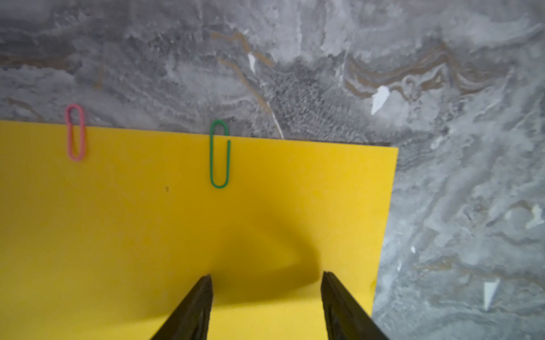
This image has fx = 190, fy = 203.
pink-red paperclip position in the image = [75, 133]
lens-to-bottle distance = bottle not found
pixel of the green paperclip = [219, 153]
